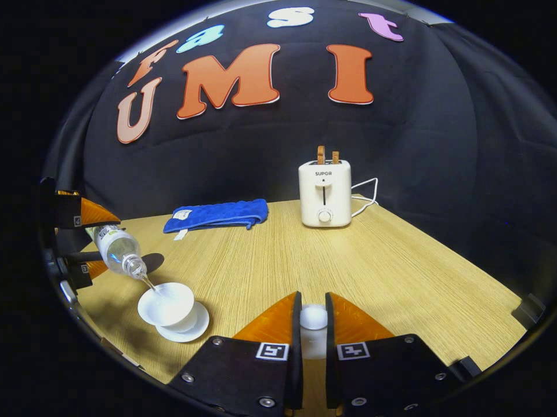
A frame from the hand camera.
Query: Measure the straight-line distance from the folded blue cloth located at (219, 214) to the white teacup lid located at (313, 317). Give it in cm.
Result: 47.8 cm.
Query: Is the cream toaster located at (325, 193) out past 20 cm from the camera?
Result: Yes.
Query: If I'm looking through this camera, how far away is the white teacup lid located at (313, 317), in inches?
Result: 4.1 in.
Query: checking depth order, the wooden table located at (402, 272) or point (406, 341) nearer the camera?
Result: Point (406, 341).
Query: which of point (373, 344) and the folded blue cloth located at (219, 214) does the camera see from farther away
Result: The folded blue cloth located at (219, 214).
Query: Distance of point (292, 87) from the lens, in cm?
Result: 48.3 cm.
